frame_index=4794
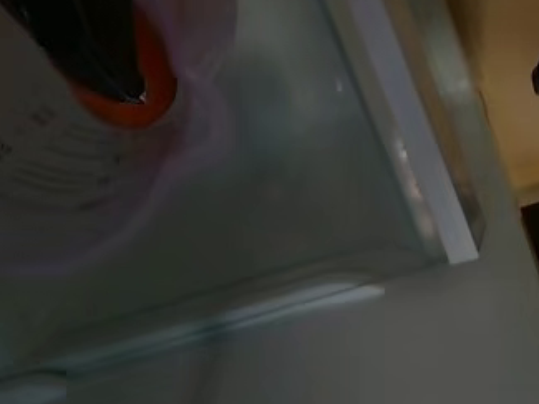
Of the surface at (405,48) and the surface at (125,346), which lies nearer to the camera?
the surface at (405,48)
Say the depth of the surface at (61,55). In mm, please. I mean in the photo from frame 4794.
90 mm
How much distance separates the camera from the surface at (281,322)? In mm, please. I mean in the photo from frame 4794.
315 mm
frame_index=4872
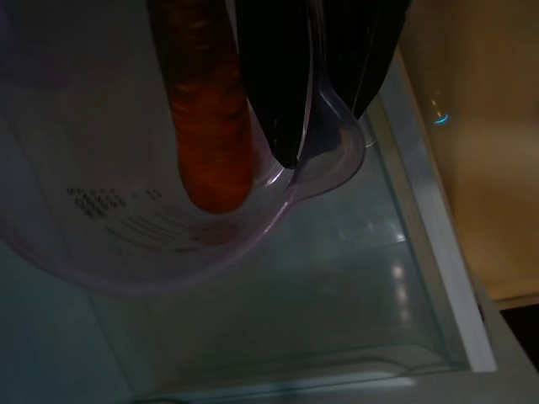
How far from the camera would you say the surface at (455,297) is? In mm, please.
196 mm
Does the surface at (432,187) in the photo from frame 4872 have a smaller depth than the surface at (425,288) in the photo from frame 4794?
yes
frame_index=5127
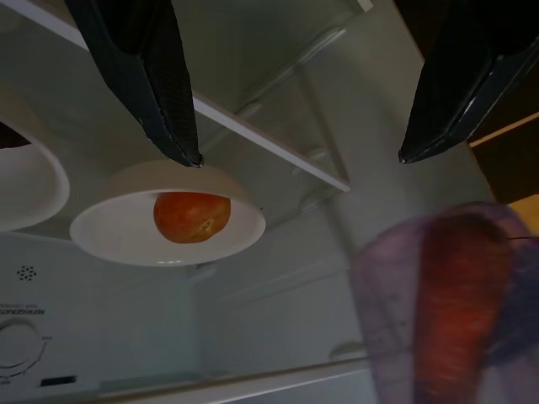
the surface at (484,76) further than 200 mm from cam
no
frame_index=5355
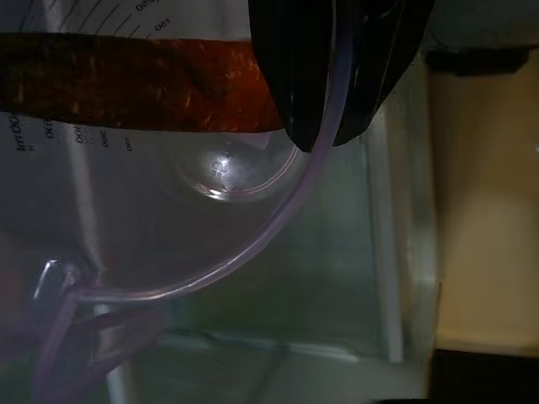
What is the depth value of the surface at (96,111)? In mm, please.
96 mm
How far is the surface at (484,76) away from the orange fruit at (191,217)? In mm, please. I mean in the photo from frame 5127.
232 mm
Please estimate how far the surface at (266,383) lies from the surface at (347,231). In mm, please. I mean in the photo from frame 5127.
230 mm
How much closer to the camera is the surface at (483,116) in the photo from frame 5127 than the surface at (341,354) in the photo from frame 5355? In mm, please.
316 mm
